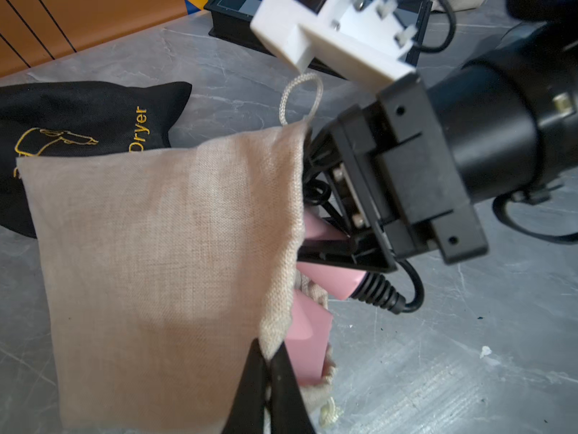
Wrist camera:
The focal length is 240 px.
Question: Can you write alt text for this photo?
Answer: A robot gripper reaches in beside a beige cloth bag and a pink appliance on a grey marbled surface.

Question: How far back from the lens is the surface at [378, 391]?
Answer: Around 23.0 centimeters.

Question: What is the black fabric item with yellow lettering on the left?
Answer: A hair dryer pouch

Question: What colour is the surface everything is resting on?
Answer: The surface is grey with lighter marble-like veins.

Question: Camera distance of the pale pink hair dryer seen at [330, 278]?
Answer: Around 13.7 centimeters.

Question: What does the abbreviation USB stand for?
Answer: Universal Serial Bus

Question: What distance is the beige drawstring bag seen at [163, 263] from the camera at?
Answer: Around 12.2 centimeters.

